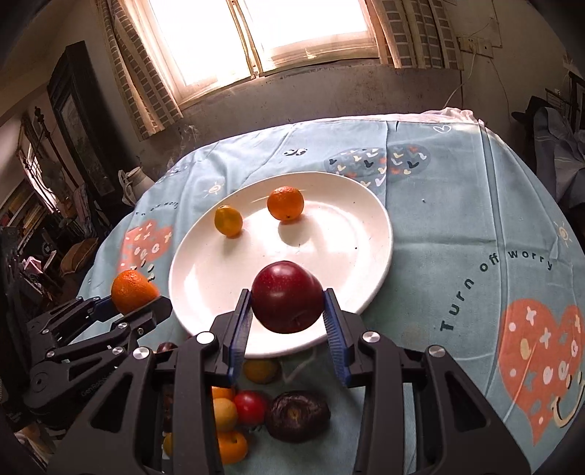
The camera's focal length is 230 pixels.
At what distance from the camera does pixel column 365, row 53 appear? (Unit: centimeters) 64.1
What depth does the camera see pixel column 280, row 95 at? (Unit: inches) 34.5
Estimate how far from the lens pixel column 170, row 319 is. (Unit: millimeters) 235
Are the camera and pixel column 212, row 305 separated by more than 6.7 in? yes
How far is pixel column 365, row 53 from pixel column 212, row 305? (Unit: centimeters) 100.0
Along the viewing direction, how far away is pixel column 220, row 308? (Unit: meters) 0.222
